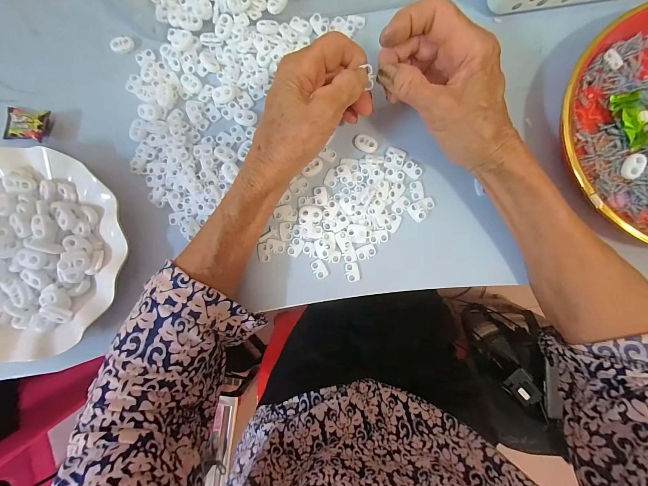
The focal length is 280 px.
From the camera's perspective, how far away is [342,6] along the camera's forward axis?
0.917 feet

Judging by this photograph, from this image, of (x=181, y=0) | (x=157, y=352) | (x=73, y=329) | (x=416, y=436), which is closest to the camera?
(x=157, y=352)

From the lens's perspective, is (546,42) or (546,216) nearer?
(546,216)

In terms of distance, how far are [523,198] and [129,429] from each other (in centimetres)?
33.4

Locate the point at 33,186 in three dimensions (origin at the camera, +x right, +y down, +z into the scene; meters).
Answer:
(-0.264, -0.051, 0.250)

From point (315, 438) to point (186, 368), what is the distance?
0.195m

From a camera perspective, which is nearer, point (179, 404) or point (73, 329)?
point (179, 404)

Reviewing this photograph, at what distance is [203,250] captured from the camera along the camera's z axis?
0.704ft

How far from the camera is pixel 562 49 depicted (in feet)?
0.873

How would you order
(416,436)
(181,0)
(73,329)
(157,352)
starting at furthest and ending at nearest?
(416,436), (181,0), (73,329), (157,352)

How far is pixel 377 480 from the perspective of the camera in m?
0.248

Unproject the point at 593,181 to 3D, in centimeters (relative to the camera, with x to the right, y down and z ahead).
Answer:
(24.5, -5.6, 25.1)

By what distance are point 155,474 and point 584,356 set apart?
0.326 meters

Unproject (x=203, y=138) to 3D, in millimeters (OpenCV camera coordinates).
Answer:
(-120, -104, 273)

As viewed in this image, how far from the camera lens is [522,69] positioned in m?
0.269

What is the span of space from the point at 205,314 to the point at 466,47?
271mm

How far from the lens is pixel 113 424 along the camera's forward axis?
0.192m

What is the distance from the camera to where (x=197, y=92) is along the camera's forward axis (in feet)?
0.900

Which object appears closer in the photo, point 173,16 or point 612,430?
point 612,430

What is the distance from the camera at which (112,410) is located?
0.192 m

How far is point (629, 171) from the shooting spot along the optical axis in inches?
9.63

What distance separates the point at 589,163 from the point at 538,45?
12.6 centimetres

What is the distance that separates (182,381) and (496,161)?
0.971 ft
